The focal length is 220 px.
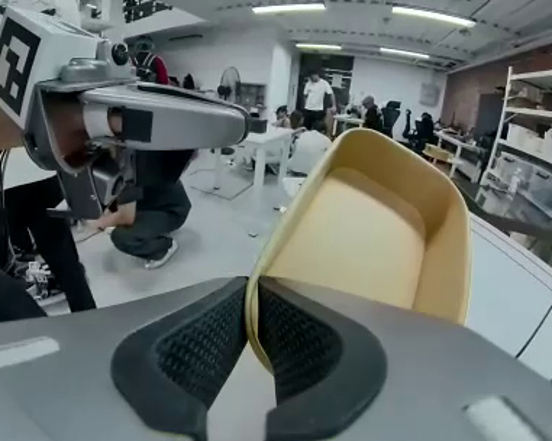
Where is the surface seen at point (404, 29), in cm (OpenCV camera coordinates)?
(309.7, -406.1, 338.3)

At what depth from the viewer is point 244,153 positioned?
3.19m

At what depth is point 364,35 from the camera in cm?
432.8

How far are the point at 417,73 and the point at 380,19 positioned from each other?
3.17 m

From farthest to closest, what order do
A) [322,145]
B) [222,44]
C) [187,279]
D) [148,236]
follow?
[222,44] > [322,145] > [187,279] > [148,236]

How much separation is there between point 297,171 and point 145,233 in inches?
82.17

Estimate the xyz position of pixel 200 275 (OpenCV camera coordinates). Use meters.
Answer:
(-0.492, 0.380, 1.435)

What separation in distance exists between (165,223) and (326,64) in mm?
6679

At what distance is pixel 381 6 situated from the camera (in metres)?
2.57

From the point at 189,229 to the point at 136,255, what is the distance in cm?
65.0

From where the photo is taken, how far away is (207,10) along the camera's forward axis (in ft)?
10.87

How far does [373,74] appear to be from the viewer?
558.9cm

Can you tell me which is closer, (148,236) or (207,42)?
(148,236)

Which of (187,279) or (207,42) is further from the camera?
(207,42)

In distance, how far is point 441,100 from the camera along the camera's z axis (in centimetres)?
551.1

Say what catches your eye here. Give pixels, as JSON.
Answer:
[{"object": "container", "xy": [370, 232]}]

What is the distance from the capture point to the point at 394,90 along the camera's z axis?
5.72 metres

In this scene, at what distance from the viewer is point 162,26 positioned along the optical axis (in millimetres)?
3875
